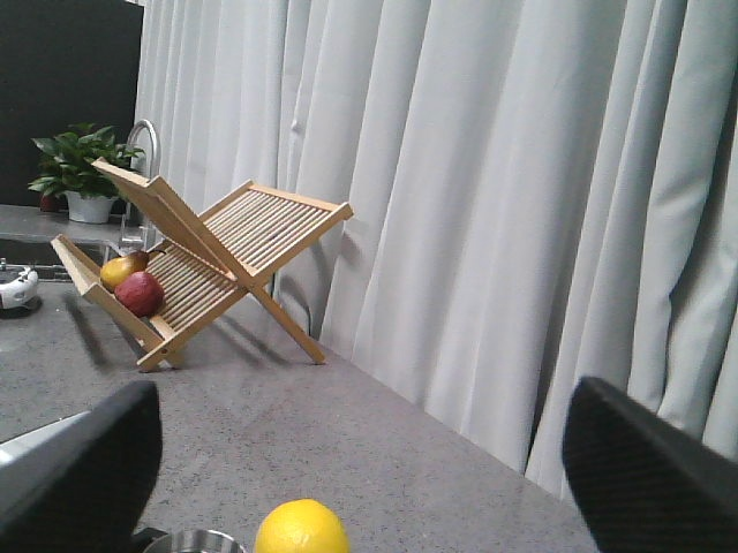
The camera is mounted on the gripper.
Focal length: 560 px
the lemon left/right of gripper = Left.
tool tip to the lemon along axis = 19.5 cm.
